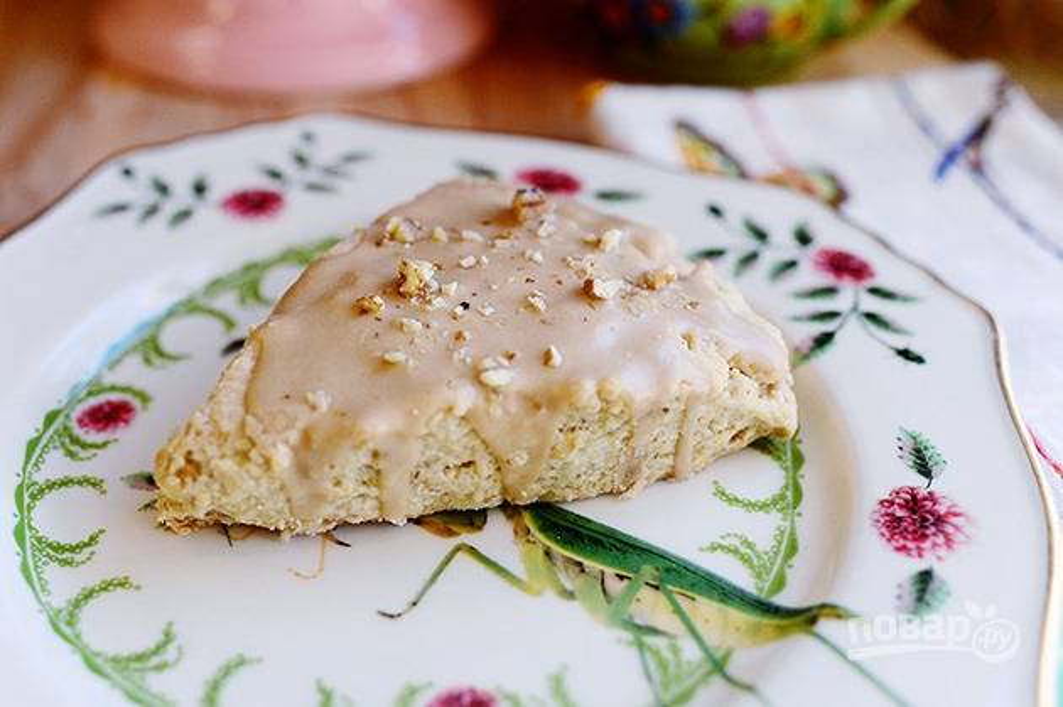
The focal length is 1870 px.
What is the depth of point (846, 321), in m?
0.382
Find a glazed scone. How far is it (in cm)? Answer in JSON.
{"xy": [480, 372], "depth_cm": 32.6}
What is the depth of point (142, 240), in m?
0.404
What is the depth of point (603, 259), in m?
0.358
